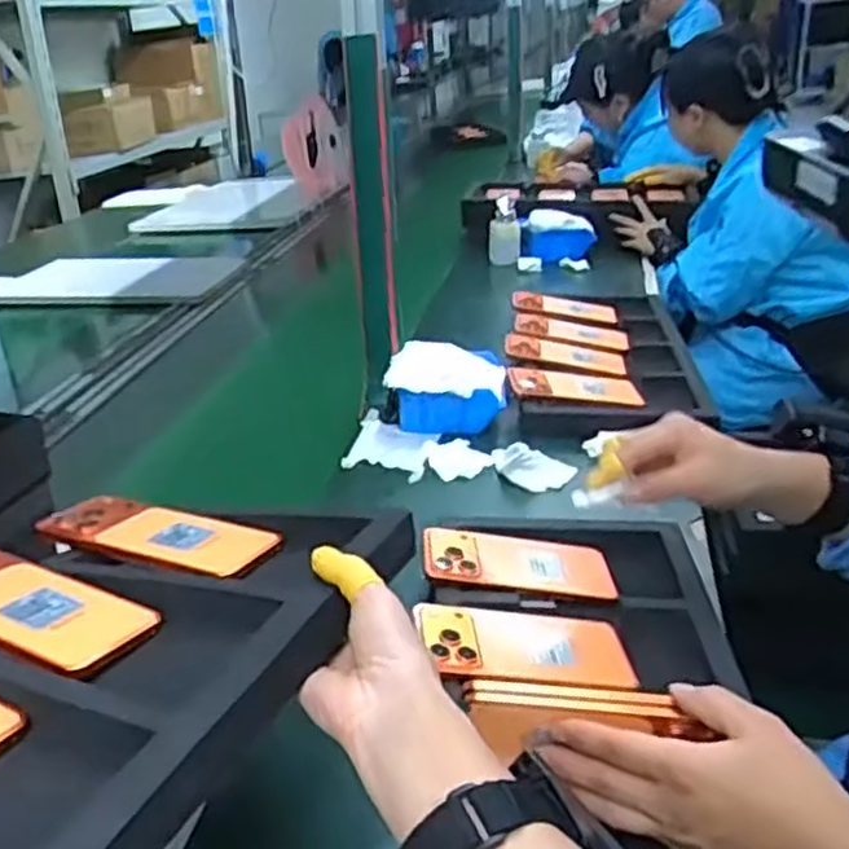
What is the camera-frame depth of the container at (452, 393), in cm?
100.7
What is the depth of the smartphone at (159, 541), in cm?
58.8
